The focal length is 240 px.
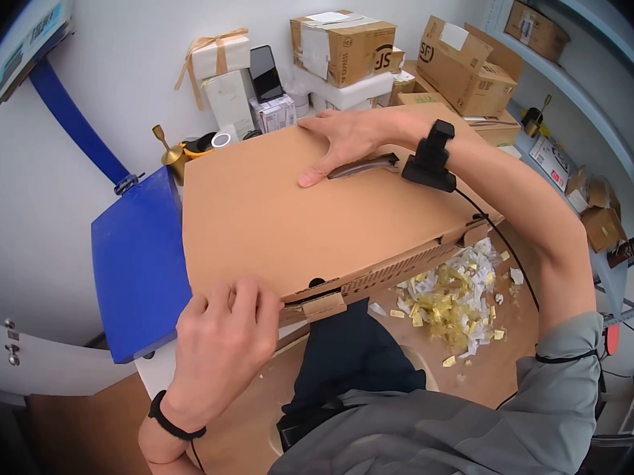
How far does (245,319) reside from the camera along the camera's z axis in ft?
0.573

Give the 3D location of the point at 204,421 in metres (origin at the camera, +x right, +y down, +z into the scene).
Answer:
(-0.110, 0.177, 0.166)

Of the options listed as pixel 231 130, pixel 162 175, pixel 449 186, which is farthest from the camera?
pixel 231 130

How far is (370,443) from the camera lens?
244 millimetres

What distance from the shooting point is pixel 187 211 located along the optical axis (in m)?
0.302

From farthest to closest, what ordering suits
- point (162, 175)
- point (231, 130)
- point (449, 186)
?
point (231, 130) → point (162, 175) → point (449, 186)

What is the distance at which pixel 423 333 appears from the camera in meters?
1.090

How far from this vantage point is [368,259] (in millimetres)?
265

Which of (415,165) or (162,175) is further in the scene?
(162,175)

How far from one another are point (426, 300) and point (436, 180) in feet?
3.121

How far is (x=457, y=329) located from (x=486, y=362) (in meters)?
0.308

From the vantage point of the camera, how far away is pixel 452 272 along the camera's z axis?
1.074 meters

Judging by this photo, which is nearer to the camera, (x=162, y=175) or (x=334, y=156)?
(x=334, y=156)

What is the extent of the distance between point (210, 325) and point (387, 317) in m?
1.114

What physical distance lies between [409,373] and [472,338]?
70.8 cm

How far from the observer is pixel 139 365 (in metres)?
0.409

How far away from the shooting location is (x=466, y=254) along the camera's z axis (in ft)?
3.664

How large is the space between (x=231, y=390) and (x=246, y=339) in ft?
0.188

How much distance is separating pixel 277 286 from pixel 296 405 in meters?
0.447

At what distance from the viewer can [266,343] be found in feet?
0.565

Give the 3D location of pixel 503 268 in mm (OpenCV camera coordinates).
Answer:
(1128, 193, 1155)

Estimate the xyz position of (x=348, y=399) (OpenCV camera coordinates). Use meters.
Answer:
(0.068, 0.362, 0.456)
